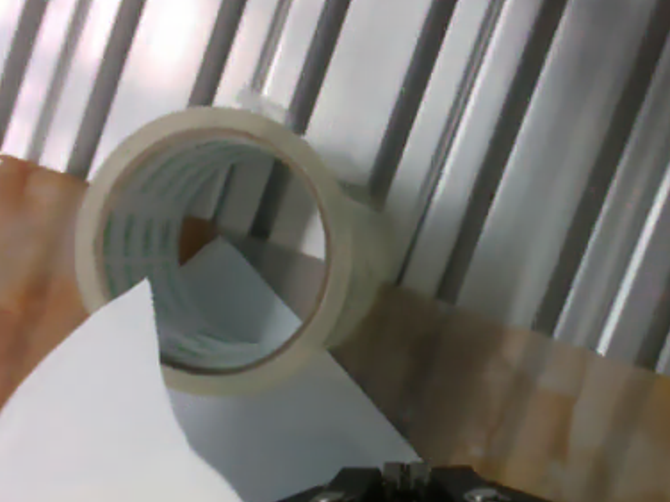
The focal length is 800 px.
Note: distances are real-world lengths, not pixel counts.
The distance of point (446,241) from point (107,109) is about 14.9cm.
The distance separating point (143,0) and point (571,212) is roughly 19.0cm.
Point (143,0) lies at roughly 33.5cm from the camera.
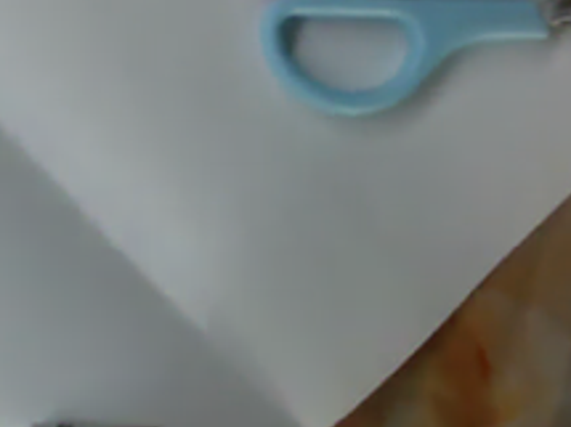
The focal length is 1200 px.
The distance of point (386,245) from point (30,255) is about 8.0cm.
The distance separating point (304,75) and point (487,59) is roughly 4.2cm.
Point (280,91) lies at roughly 27.1cm from the camera.
